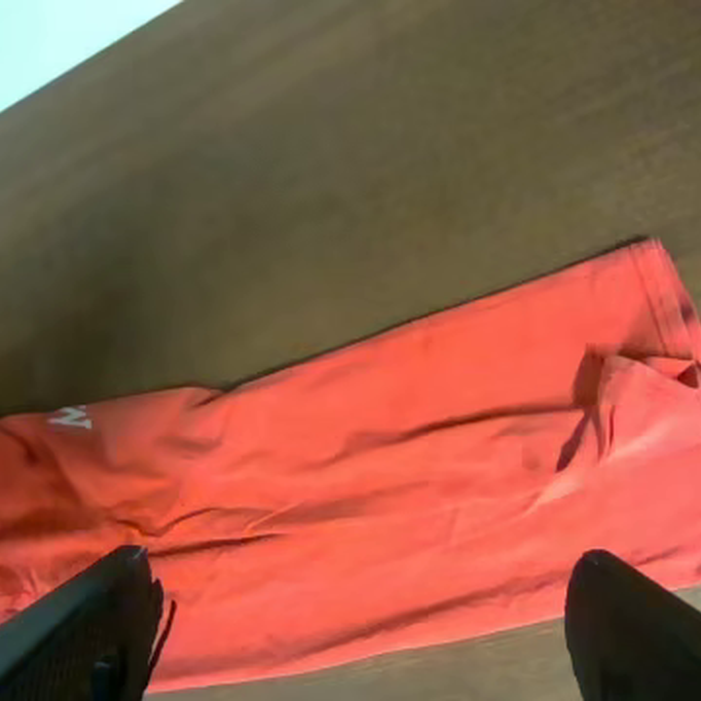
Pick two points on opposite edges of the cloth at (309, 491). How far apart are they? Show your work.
Physical size ≈ 20.5 cm
Edge pixels: (282, 372), (348, 660)
Apparent size = sqrt((348 - 282)^2 + (660 - 372)^2) = 295 px
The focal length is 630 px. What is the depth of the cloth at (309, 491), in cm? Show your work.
Depth = focal length * physical size / apparent size = 630 * 20.5 / 295 = 43.8 cm
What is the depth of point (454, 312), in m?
0.444
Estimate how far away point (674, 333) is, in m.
0.389
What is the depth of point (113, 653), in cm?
8.0
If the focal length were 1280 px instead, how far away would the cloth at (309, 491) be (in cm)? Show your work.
Depth = focal length * physical size / apparent size = 1280 * 20.5 / 295 = 88.9 cm
